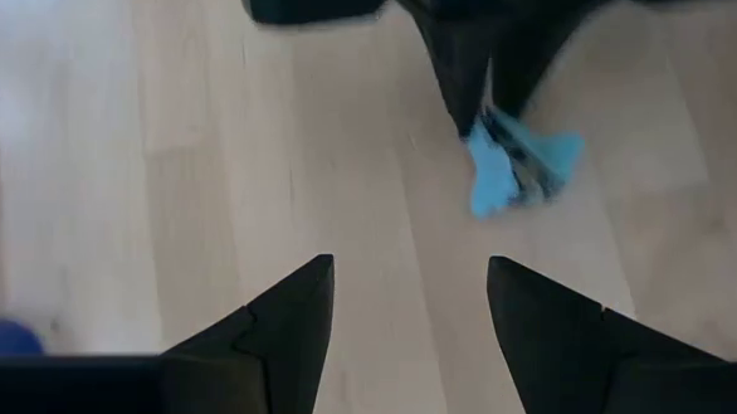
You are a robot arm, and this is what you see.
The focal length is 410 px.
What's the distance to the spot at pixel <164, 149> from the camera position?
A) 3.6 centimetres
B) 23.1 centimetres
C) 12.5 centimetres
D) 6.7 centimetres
B
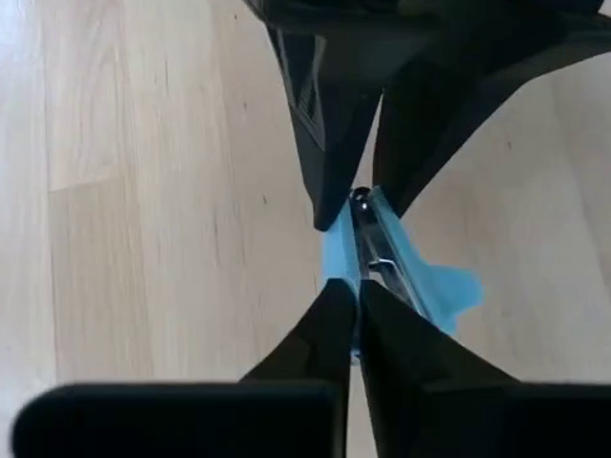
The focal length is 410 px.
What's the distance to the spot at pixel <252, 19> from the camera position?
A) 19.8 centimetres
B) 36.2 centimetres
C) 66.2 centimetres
A
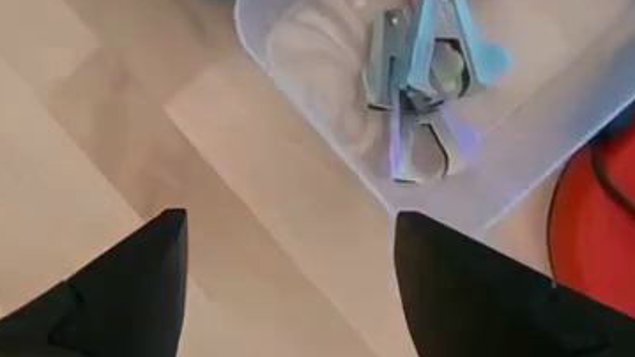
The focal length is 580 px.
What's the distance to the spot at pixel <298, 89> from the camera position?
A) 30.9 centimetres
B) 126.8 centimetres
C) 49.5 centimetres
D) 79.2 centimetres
A
